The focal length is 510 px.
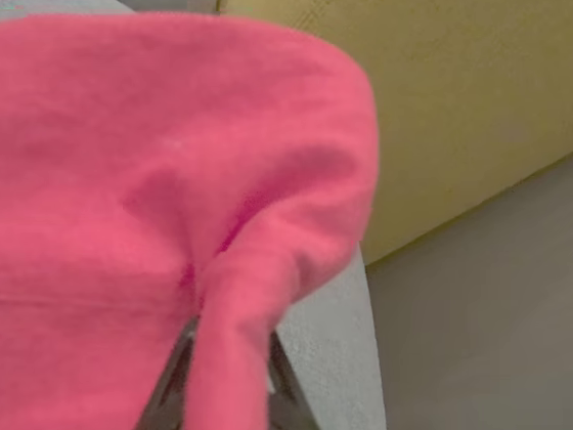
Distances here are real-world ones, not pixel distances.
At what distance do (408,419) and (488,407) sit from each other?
0.285ft

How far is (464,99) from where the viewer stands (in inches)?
17.12

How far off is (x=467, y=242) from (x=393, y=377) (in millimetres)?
164

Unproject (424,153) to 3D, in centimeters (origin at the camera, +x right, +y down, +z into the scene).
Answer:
(11.9, -5.2, 47.6)

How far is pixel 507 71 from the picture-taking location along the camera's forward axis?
0.416m

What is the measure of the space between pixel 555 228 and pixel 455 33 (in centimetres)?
21.6

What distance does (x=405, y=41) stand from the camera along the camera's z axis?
0.401 meters

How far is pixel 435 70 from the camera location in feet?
1.362

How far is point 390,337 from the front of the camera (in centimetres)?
58.1

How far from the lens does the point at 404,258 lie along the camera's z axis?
609 millimetres

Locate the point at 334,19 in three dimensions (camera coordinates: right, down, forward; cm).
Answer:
(3.3, -14.1, 40.1)

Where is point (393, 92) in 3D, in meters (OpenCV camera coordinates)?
(0.083, -0.095, 0.430)

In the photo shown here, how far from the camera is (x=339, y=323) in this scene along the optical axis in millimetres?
297

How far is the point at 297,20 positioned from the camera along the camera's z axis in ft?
1.365

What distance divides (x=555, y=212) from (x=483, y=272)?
0.083 metres

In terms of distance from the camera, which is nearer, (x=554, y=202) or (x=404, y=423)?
(x=554, y=202)

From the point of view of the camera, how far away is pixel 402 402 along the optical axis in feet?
1.768

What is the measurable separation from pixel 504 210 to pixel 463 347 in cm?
14.3

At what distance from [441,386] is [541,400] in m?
0.090
